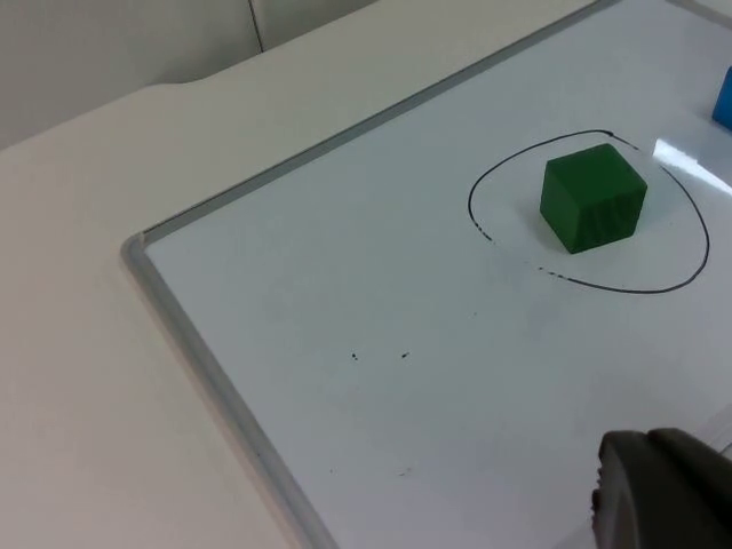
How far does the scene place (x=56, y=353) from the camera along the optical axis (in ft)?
1.615

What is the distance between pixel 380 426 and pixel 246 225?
213 millimetres

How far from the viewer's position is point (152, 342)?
48.9 centimetres

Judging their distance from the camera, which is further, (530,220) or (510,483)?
(530,220)

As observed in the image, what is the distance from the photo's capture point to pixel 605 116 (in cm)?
59.6

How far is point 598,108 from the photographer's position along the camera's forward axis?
60.4 cm

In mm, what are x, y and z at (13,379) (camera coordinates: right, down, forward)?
(-243, 63, 482)

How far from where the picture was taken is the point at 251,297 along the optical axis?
507 mm

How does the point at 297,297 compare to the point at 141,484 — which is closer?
the point at 141,484

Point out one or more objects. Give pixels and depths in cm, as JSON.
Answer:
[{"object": "green cube", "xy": [594, 200], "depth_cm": 46.3}]

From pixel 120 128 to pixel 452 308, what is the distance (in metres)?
0.381

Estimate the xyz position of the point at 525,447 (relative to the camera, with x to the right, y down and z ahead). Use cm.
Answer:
(9.0, 9.3, 40.8)

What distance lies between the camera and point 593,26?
27.11 inches

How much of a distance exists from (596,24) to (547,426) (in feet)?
1.477

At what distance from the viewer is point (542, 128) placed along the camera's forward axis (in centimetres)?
59.5

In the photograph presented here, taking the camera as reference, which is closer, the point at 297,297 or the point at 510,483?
the point at 510,483

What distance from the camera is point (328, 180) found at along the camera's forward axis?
0.582 meters

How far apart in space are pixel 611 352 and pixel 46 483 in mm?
355
